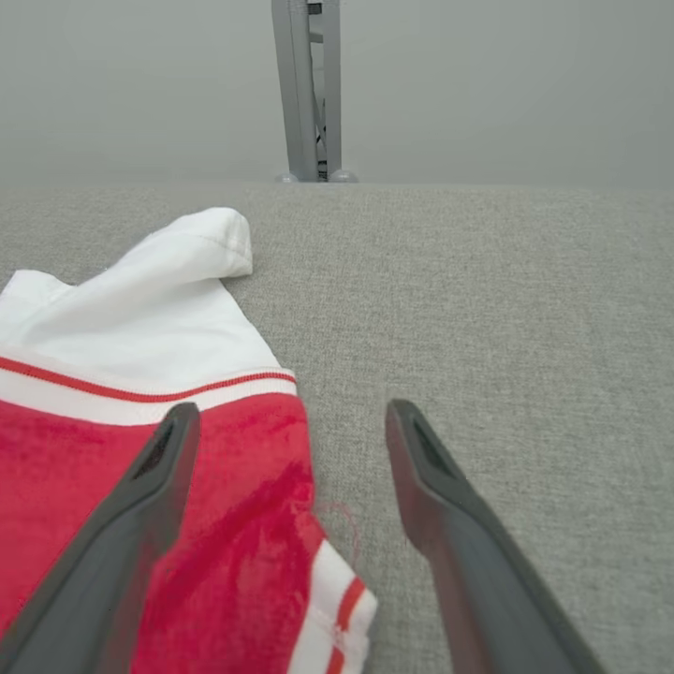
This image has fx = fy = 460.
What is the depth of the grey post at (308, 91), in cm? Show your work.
Real size ≈ 6.8 cm
Edges: (280, 93), (340, 89)
Apparent size = √((340 − 280)² + (93 − 89)²) = 60 px
Distance = focal length × real size ÷ apparent size = 460 × 6.8 ÷ 60 = 52.1 cm
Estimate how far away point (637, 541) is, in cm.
12.5
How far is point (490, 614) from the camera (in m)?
0.062
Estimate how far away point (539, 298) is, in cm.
19.7
